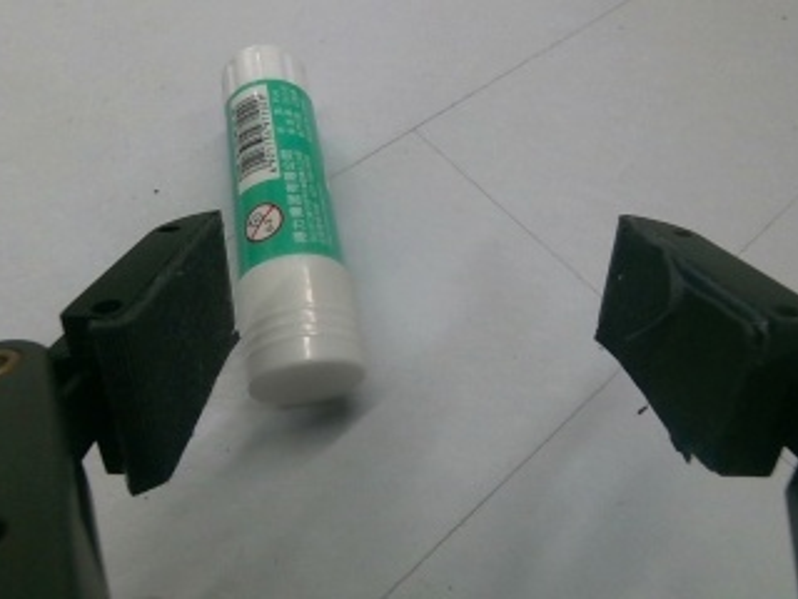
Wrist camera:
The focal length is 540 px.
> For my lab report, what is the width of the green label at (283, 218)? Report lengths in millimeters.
Around 21mm
